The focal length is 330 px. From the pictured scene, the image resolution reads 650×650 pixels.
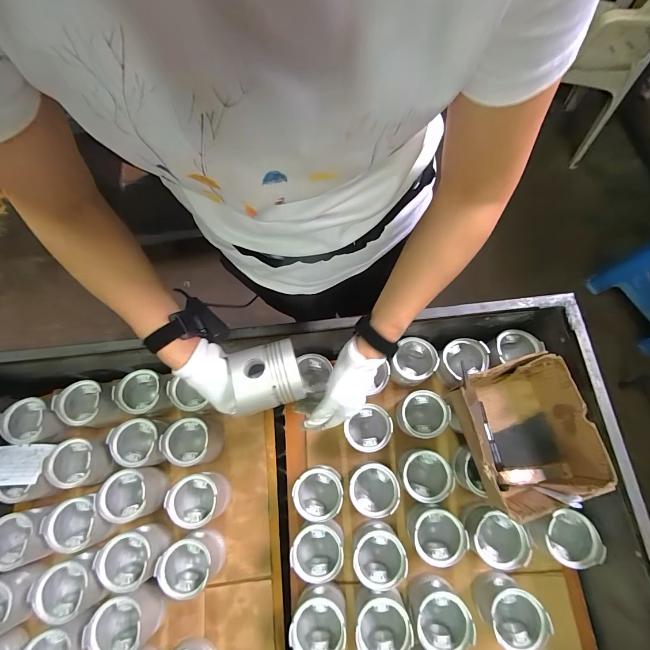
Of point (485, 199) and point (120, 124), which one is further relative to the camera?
point (485, 199)

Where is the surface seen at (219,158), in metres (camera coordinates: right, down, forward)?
(-0.072, -0.114, 0.232)

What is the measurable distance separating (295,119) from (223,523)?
673mm

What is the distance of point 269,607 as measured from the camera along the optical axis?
575mm

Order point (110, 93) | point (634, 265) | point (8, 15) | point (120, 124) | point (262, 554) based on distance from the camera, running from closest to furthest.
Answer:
point (8, 15) < point (110, 93) < point (120, 124) < point (262, 554) < point (634, 265)

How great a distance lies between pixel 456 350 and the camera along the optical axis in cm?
62.9

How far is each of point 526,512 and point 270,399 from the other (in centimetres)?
39.2

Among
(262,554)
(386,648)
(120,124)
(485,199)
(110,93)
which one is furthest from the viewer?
(262,554)

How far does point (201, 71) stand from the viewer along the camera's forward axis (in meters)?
0.183

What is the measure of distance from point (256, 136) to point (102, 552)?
0.664 meters

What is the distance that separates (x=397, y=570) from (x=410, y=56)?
0.671 m

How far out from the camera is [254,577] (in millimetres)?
587

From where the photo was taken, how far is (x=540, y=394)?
1.828 feet

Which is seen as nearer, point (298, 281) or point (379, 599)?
point (298, 281)

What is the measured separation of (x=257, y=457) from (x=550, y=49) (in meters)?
0.692

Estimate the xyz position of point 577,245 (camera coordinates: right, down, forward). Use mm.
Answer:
(1228, -382, 1565)

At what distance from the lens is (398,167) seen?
0.313 meters

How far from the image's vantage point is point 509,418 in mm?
546

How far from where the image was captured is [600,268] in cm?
147.4

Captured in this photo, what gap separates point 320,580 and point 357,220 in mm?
548

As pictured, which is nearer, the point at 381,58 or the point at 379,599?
the point at 381,58

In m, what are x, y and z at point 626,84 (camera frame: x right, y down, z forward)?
(1.008, -0.799, 1.083)

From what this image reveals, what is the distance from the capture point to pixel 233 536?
611mm
